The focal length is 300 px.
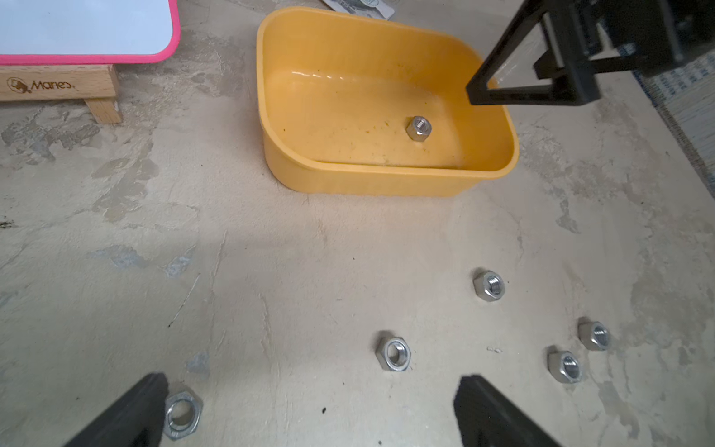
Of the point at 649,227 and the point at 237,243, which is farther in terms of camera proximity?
the point at 649,227

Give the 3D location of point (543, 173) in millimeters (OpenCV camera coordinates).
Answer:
(229, -59, 412)

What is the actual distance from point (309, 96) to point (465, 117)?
0.591 ft

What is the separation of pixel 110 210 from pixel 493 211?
367 mm

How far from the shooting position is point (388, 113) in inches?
13.66

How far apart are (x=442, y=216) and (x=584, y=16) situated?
7.43 inches

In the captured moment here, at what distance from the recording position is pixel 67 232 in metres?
0.197

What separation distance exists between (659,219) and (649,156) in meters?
0.109

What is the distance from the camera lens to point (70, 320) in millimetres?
181

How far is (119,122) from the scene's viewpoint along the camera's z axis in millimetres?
235

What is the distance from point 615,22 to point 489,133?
0.580ft

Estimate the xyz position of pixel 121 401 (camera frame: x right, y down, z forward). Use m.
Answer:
(-0.061, 0.043, 0.072)

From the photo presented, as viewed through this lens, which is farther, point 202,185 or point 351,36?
point 351,36

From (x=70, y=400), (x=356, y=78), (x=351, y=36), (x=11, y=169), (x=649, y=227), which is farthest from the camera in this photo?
(x=649, y=227)

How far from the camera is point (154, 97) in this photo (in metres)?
0.257

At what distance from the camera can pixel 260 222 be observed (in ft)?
0.833

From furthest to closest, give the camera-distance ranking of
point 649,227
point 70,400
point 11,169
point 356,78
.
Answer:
1. point 649,227
2. point 356,78
3. point 11,169
4. point 70,400

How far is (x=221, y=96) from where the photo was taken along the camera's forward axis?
28.3cm

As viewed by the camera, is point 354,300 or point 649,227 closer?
point 354,300

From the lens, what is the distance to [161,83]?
26.4 centimetres

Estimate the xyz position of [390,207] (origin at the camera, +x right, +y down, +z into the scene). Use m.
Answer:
(0.031, -0.015, 0.308)

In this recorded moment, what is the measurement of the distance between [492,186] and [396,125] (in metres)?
0.129

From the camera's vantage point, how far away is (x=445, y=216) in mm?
330
